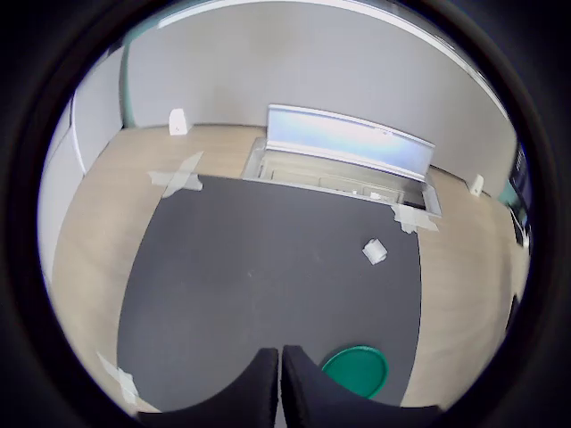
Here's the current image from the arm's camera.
[request] how far is it pixel column 393, row 214 to pixel column 123, row 226
Give it in centimeters.
[reply] 42
[request] From where this photo was taken, how far away is pixel column 393, row 214, in centimeters?
[reply] 35
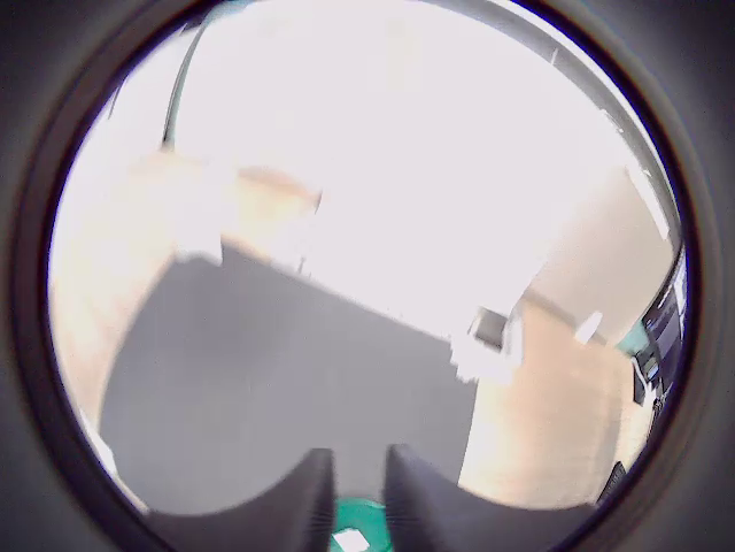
[request] how far is it pixel column 422, row 109 to pixel column 388, row 171
Give it in centimeters.
[reply] 10
[request] From where this photo was taken, how far away is pixel column 338, row 403, in centimeters?
[reply] 29
